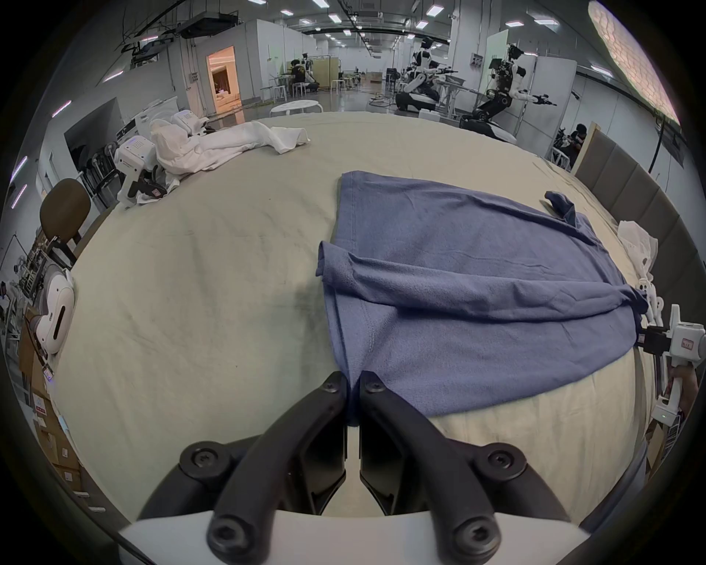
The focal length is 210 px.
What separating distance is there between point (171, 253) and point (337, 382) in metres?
0.28

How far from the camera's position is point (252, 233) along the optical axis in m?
0.22

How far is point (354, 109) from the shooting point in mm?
2689

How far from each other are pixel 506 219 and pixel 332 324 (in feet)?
0.99

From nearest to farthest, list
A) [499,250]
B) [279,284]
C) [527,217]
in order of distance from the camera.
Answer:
[279,284]
[499,250]
[527,217]

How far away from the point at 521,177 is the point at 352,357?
60.5 cm

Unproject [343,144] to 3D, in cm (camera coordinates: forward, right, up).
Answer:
(38.8, -2.2, 30.1)

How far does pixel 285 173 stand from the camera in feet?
1.01

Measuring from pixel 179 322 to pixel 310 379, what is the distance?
0.483 ft

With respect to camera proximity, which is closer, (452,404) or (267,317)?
(452,404)

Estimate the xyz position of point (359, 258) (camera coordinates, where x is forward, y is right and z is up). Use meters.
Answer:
(0.169, 0.005, 0.020)

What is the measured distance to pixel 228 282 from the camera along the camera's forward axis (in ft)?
0.61

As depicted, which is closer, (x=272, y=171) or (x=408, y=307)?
(x=408, y=307)

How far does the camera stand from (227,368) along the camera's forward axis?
0.14m

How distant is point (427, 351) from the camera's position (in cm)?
14.6

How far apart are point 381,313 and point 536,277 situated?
8.33 inches

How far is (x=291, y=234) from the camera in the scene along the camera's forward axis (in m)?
0.22

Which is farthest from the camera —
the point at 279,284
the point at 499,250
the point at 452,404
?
the point at 499,250

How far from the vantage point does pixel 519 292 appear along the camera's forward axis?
0.533 feet

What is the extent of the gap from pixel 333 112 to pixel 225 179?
1.936ft

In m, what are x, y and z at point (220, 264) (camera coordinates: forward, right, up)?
(0.199, -0.145, 0.021)

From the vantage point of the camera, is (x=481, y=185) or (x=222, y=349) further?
(x=481, y=185)

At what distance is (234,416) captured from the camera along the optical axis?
12.1 cm
